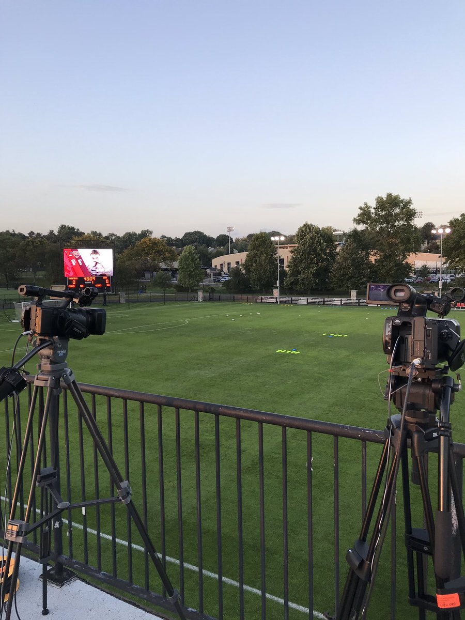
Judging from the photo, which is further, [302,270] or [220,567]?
[302,270]

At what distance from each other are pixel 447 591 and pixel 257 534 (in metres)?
4.88

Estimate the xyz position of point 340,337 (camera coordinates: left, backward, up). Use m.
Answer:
(-5.48, -24.42, -1.41)

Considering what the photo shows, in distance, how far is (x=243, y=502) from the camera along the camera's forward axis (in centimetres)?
698

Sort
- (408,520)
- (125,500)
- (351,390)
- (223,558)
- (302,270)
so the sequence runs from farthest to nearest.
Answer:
(302,270)
(351,390)
(223,558)
(125,500)
(408,520)

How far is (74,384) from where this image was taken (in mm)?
2486

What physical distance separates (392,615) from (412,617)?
2.65m

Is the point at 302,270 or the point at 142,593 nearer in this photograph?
the point at 142,593

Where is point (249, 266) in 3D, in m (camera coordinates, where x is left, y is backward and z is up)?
(-2.32, -64.31, 5.85)

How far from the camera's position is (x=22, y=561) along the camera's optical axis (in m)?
3.39

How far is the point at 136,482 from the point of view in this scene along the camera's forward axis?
25.3 feet

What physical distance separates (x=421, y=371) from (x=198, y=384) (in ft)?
42.7

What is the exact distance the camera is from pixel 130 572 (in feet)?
10.2

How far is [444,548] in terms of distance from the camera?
1618 mm

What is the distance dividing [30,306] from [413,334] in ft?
5.95

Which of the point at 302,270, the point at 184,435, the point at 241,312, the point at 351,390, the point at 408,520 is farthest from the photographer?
the point at 302,270

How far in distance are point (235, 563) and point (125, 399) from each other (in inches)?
132

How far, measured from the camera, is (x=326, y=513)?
6.69 m

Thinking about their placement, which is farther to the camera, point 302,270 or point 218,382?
point 302,270

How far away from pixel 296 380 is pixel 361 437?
12.9m

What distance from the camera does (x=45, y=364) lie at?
241 centimetres

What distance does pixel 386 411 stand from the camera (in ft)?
38.2

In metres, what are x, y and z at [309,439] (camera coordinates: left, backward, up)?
(-0.40, -2.53, -0.69)
